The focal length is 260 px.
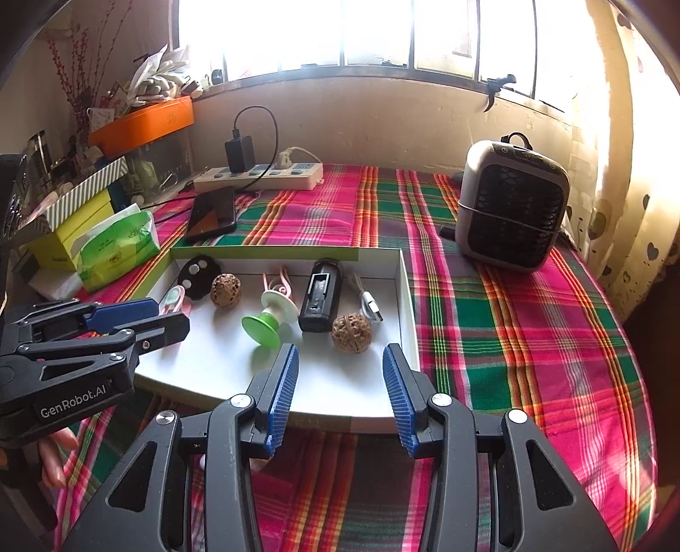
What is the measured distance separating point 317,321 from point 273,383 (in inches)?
4.08

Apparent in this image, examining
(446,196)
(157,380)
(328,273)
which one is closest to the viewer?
(157,380)

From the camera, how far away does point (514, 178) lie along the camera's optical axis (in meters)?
0.188

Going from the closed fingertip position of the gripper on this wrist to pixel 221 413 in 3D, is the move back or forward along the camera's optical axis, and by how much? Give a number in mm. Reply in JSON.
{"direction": "back", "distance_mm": 59}

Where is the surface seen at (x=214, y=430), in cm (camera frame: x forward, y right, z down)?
(6.2, -3.6, 4.3)

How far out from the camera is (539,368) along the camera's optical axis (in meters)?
0.163

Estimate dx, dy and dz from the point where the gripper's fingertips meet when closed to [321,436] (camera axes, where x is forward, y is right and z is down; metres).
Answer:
(0.014, -0.011, 0.058)

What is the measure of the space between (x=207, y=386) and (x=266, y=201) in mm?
289

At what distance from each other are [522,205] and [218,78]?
67.4 cm

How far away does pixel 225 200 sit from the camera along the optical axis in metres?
0.375

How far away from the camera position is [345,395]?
163mm

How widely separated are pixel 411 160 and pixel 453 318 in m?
0.420

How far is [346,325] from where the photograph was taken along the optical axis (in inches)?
6.99

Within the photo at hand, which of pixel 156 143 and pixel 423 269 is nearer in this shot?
pixel 423 269

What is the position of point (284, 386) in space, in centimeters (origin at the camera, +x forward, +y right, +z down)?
(9.0, -2.0, 3.7)

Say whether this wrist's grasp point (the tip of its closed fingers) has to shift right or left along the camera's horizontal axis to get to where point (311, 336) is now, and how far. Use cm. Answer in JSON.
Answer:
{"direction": "left", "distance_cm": 2.2}

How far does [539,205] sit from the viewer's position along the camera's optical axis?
0.623 feet

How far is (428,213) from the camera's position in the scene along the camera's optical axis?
1.141 ft

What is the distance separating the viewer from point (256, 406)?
0.248 feet

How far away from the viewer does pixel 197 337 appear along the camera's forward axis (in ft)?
0.647

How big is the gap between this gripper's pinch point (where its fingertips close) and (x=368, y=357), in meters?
0.061

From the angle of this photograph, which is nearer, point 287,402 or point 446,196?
point 287,402

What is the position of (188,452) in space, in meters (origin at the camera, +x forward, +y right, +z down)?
(0.061, -0.048, 0.053)

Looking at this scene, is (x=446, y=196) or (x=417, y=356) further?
(x=446, y=196)

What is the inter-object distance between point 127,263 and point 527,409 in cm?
44.6

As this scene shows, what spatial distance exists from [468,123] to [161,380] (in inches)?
24.78

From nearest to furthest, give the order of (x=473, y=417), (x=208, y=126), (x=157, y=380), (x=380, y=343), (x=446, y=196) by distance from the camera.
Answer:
(x=473, y=417), (x=157, y=380), (x=380, y=343), (x=446, y=196), (x=208, y=126)
